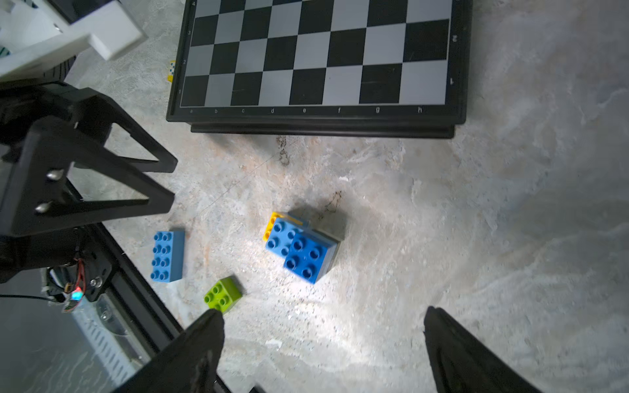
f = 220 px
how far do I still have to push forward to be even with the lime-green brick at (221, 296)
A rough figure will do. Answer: Roughly 13 centimeters ahead of the tips.
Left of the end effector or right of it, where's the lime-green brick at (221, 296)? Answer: Left, judging by the image.
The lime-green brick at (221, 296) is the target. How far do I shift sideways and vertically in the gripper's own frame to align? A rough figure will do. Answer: Move 13 centimeters left and 14 centimeters down.
